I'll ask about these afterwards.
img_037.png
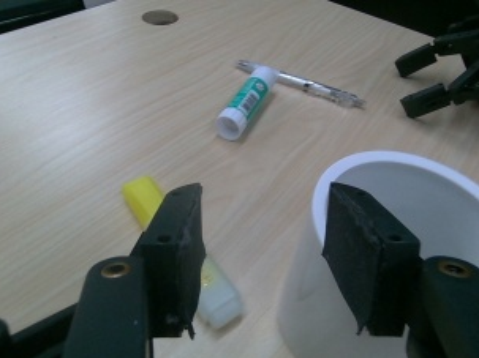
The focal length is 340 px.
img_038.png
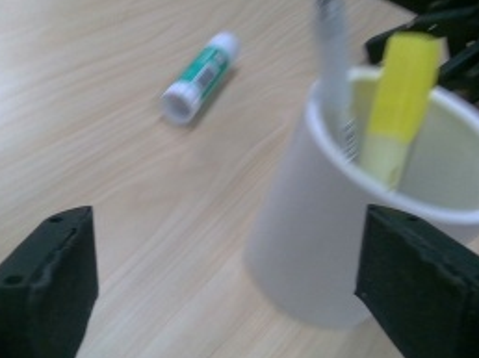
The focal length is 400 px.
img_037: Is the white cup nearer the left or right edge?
Right.
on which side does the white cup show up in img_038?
Right.
